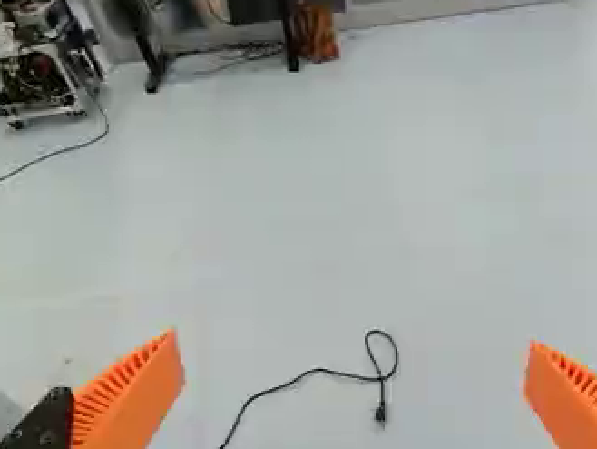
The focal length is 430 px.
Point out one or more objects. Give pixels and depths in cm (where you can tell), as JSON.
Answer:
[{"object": "cable", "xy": [381, 375]}, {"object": "floor", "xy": [414, 180], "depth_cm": 182.6}]

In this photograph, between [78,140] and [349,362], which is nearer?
[349,362]

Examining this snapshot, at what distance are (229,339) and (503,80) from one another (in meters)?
2.072

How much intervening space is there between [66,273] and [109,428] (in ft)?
5.939

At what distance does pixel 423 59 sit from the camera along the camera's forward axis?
9.122ft

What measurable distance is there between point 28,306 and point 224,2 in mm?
2393

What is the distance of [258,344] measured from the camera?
1.338m

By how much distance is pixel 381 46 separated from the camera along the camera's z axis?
303.6 centimetres

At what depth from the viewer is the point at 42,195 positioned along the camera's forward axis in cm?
217.7

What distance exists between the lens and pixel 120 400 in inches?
5.50

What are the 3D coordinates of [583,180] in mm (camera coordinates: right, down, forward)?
(1150, -177, 1635)

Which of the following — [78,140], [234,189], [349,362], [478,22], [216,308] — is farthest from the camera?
[478,22]

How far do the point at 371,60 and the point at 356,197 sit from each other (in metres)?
1.441

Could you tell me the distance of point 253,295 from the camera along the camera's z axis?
1.493 meters

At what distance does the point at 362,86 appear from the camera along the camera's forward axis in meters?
2.595

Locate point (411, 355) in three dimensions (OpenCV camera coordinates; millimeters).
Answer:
(324, 381, 1205)

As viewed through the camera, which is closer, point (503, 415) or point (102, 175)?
point (503, 415)

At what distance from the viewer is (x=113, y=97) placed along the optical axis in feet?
9.655
